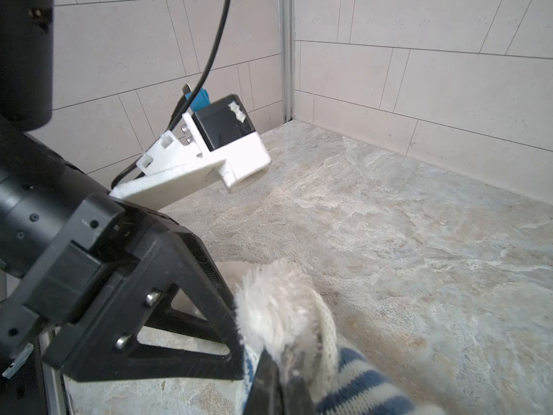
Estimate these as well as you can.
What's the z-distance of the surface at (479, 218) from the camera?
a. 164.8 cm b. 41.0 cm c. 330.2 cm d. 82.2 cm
b.
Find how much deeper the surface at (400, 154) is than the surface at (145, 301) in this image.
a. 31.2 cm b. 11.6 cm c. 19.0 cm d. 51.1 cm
d.
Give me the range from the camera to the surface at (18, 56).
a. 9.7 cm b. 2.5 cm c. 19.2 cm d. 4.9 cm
a.
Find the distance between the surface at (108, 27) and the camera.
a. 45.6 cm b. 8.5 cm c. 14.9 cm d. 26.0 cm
a.
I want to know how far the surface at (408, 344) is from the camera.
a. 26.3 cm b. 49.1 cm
a.
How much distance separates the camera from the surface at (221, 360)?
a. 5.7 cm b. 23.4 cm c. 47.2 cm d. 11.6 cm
d.
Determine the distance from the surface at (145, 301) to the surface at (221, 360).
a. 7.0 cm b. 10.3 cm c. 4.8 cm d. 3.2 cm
c.
